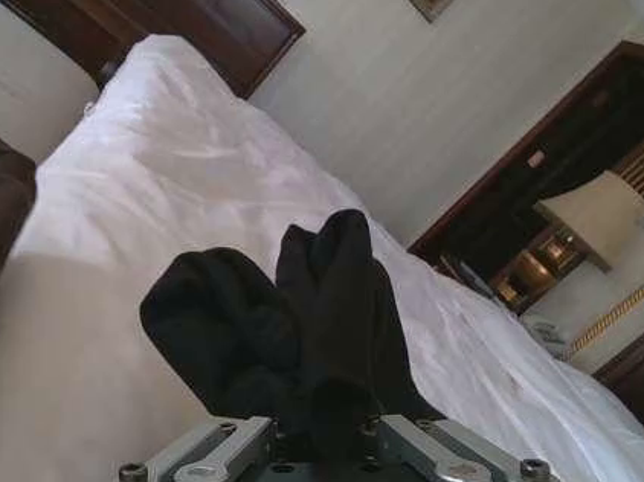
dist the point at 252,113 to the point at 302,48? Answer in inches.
84.4 inches
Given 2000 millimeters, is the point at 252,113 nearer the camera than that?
Yes
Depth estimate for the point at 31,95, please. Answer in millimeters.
1044 millimeters
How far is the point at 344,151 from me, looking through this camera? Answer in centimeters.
371.0 centimeters
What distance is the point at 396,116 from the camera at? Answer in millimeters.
3677 millimeters
